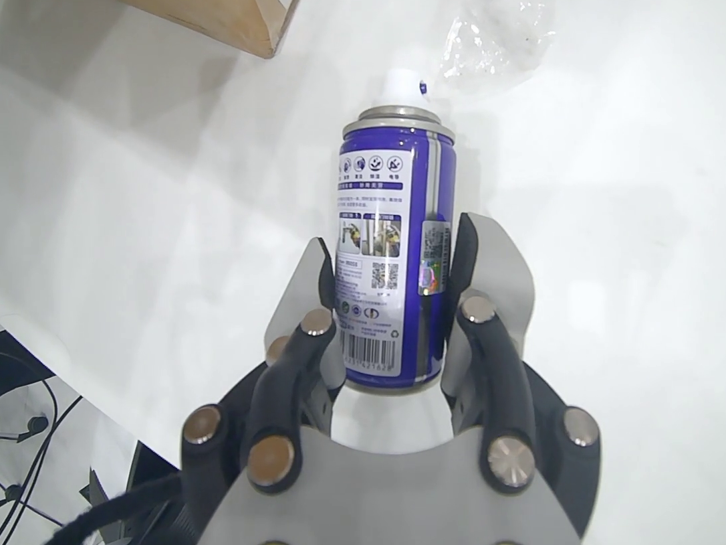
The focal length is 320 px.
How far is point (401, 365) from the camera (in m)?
0.098
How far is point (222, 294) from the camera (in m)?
0.173
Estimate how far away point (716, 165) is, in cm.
12.6
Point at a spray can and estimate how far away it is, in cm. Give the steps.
Position in the image: (396, 160)
Opposite edges: (385, 387), (402, 70)
Size in pixels = √((402 - 385)² + (387 - 70)²) = 317 px
Actual size ≈ 9.9 cm
Depth = focal length · actual size / size in pixels = 320 · 9.9 / 317 = 10.0 cm
